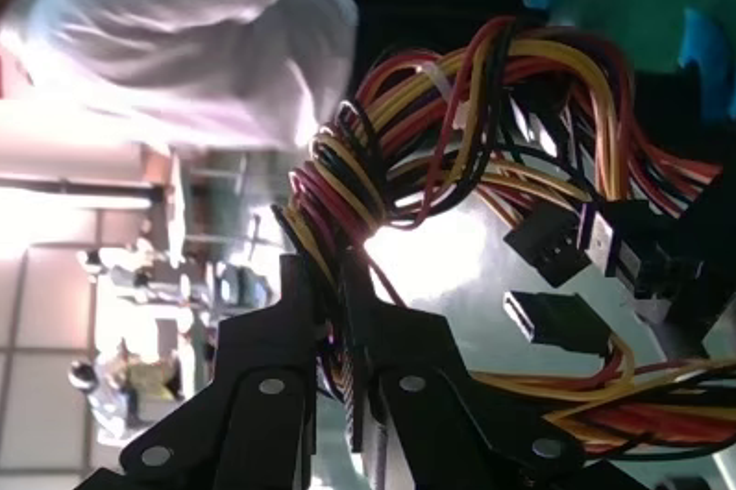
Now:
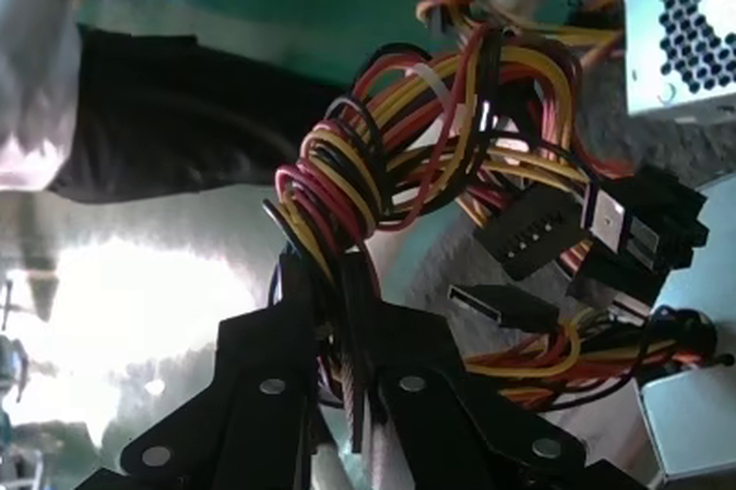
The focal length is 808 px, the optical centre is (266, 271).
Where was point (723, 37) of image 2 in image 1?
out of view
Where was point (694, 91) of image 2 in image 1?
out of view
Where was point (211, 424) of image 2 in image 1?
on the gripper
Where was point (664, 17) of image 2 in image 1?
out of view
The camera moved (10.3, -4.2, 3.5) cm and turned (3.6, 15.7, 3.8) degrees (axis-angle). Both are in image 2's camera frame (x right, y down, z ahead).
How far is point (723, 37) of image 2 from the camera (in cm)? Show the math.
Same point in image 1: out of view, so can't triangulate
Estimated depth ≈ 34.1 cm
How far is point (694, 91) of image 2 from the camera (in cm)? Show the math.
Same point in image 1: out of view, so can't triangulate
Estimated depth ≈ 35.6 cm
